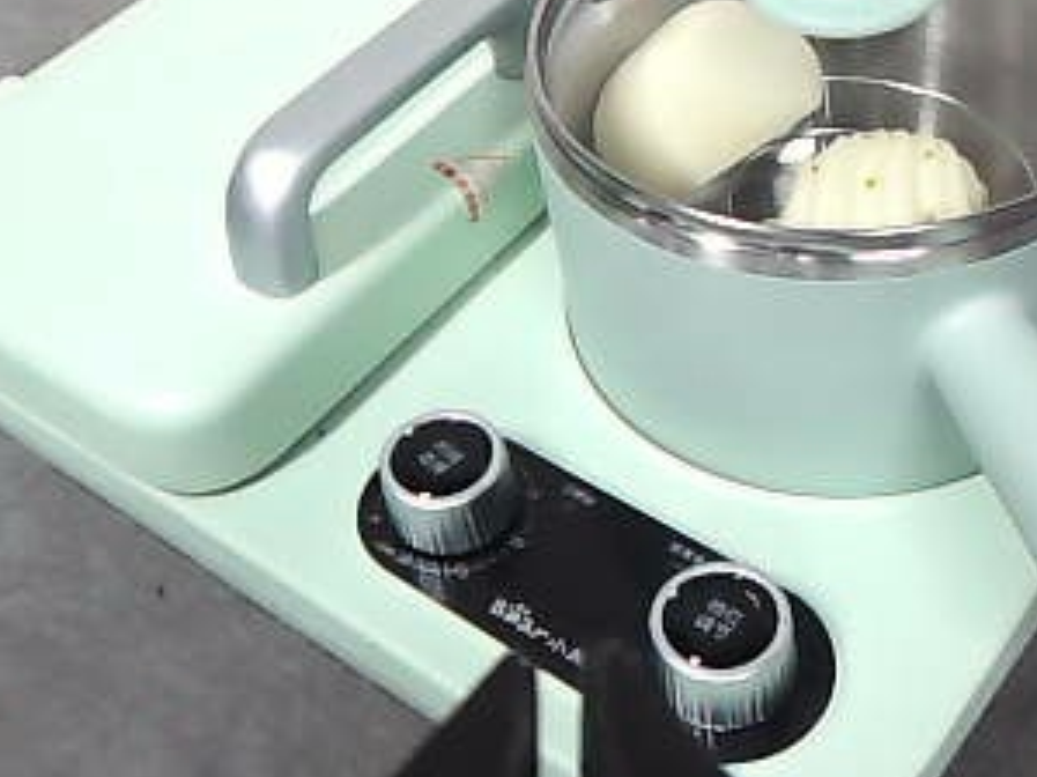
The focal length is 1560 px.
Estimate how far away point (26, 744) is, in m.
0.439
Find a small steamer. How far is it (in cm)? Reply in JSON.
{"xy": [854, 244], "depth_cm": 33.8}
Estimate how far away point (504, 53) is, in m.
0.454
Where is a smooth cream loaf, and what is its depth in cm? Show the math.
Position in the image: (705, 88)
Opposite edges: (650, 38), (752, 152)
Span in the image = sqrt((752 - 650)^2 + (152 - 38)^2) = 153 px
Actual span ≈ 4.1 cm
Depth = focal length * actual span / span in the image = 1560 * 4.1 / 153 = 41.8 cm
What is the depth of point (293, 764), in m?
0.425
